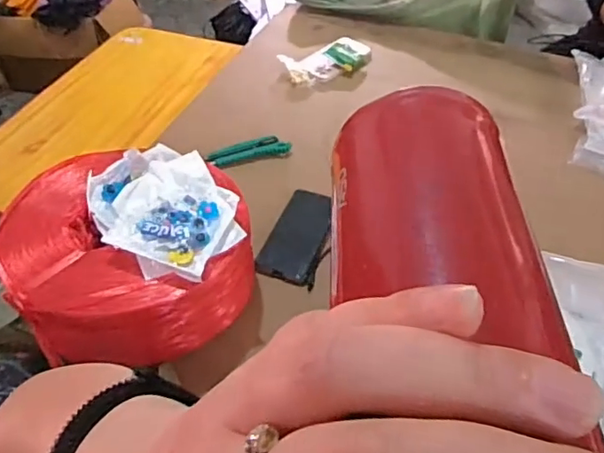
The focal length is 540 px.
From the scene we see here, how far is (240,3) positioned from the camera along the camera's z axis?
5.227 feet

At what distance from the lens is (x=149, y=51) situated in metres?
1.200

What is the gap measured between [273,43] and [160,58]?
0.822 feet

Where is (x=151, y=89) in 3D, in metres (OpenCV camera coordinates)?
(-0.310, -0.283, 1.116)

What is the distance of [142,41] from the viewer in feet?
4.003

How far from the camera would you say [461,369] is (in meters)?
0.099

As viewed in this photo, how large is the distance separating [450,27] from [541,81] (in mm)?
314

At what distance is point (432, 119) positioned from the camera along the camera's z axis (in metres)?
0.192

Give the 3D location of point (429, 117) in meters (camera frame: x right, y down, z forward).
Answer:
(0.045, -0.039, 0.192)

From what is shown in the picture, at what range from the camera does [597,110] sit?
1.000 metres

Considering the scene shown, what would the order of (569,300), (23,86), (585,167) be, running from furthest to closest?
(23,86)
(585,167)
(569,300)

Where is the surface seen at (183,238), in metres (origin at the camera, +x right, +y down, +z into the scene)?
(-0.128, 0.013, 0.584)

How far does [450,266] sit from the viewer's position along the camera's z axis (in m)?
0.149

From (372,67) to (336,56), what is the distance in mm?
82

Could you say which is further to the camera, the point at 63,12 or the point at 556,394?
the point at 63,12

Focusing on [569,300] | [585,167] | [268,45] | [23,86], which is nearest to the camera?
[569,300]

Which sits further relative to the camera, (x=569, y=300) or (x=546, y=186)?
(x=546, y=186)

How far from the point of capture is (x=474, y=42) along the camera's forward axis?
1225mm

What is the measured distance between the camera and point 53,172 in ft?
2.310

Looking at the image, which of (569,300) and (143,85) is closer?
(569,300)

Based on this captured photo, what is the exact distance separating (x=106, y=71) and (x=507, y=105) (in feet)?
2.709

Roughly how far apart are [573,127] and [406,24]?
50.4 centimetres

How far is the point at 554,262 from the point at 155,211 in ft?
1.606
